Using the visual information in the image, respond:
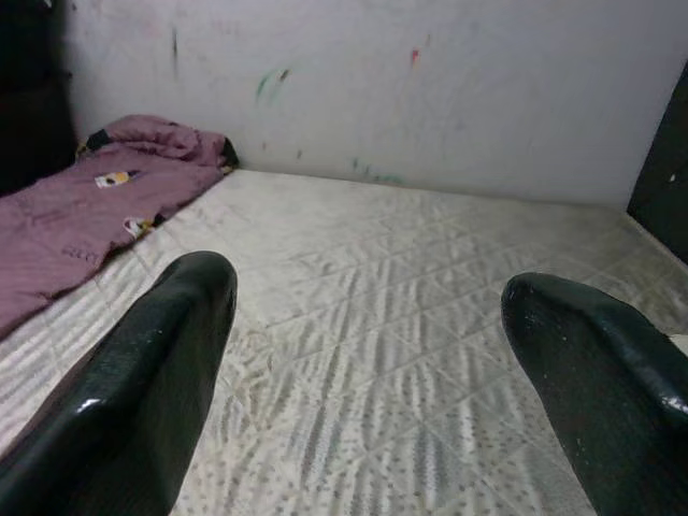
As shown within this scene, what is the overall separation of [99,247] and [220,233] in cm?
25.6

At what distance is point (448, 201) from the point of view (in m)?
1.31

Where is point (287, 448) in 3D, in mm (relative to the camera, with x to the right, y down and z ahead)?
(-74, 242, 550)

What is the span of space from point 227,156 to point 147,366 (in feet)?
4.62

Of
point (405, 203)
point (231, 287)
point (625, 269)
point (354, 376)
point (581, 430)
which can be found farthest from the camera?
point (405, 203)

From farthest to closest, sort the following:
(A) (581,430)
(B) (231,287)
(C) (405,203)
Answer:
(C) (405,203)
(B) (231,287)
(A) (581,430)

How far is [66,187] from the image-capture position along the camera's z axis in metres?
1.16

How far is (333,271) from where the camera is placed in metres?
0.92

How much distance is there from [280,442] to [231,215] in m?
0.71

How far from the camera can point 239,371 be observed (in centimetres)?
66.0

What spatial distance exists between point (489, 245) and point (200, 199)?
30.79 inches

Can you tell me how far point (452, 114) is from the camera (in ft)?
4.23

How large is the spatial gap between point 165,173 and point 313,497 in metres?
1.05

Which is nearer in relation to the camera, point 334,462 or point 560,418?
point 560,418

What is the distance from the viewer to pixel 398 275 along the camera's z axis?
0.92 metres

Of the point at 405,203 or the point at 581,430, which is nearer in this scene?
the point at 581,430

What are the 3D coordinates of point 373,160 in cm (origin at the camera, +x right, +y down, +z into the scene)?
(8.7, -30.5, 138.9)

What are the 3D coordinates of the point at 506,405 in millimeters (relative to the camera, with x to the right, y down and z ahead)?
(234, 217, 634)

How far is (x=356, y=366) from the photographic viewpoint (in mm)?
685

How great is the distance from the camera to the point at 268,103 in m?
1.36

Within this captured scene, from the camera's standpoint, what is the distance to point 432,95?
127.5cm

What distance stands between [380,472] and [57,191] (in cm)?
109.4
